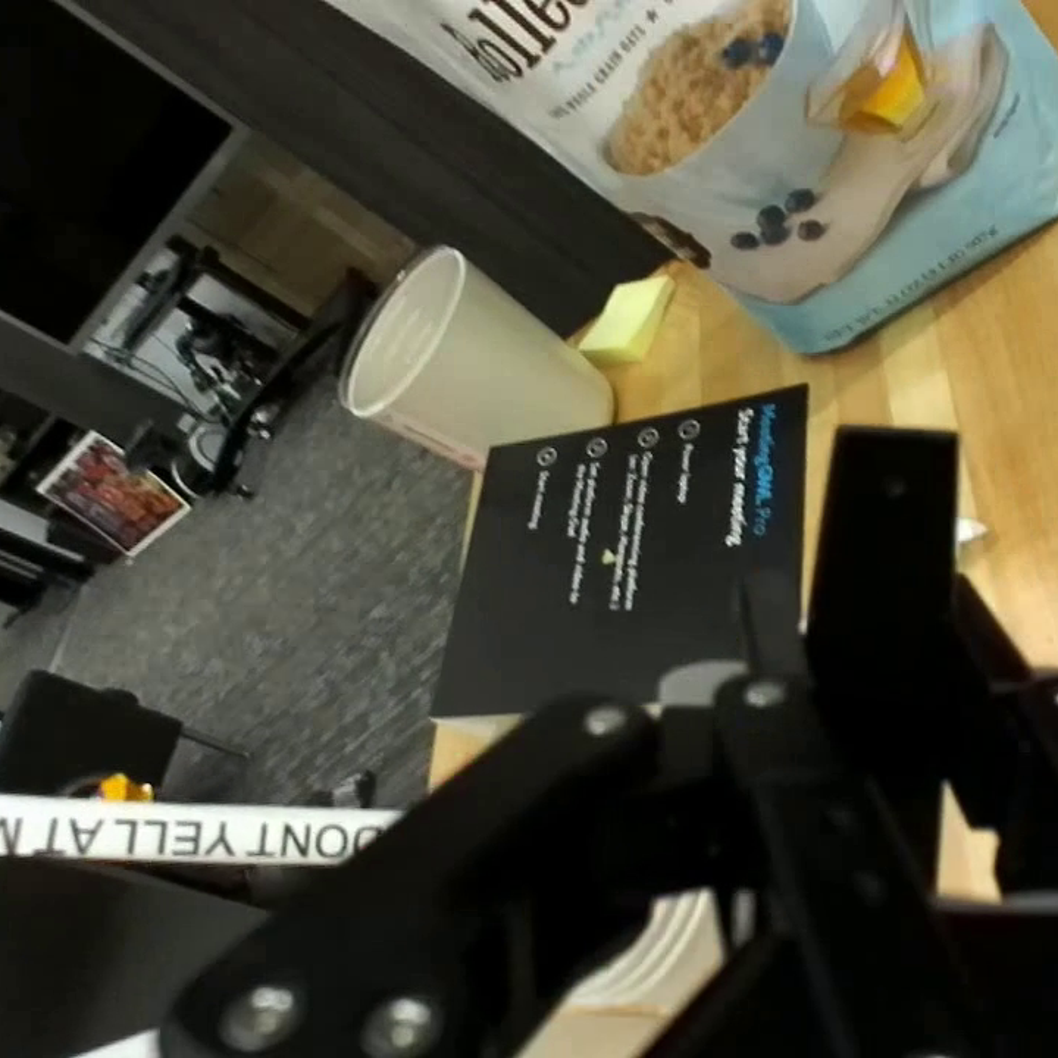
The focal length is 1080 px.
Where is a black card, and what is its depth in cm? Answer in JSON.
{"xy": [637, 512], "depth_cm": 50.3}
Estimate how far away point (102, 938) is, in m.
2.267
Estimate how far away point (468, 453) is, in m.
0.575
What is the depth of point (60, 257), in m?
4.427
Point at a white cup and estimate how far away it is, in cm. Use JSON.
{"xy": [466, 376], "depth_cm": 54.1}
